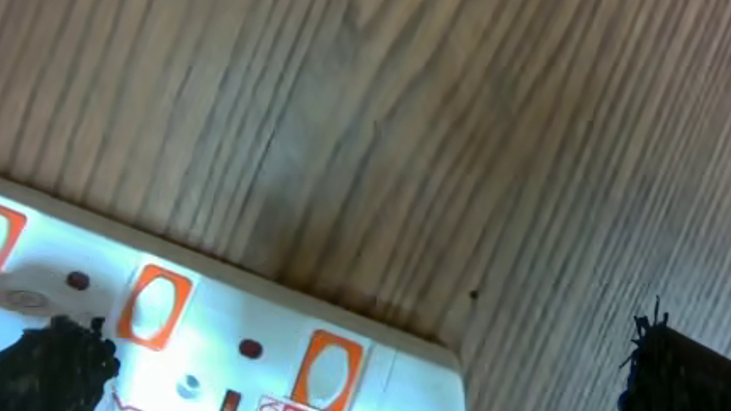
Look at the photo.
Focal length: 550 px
What is the two-direction offset between the gripper axis and the white power strip, in millimeters? Roughly is fine.
31 mm left; 53 mm down
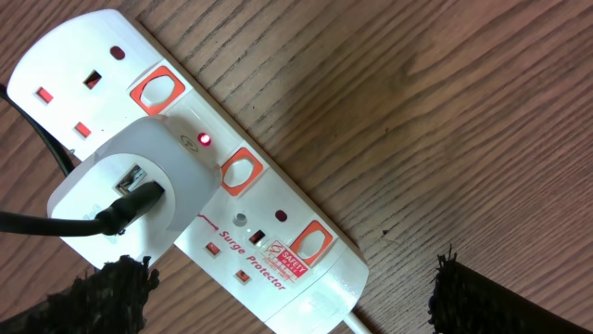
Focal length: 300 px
What is the two-direction offset between the gripper axis and the small red light located at (205, 137), in millimeters? Roughly is fine.
44 mm left; 22 mm up
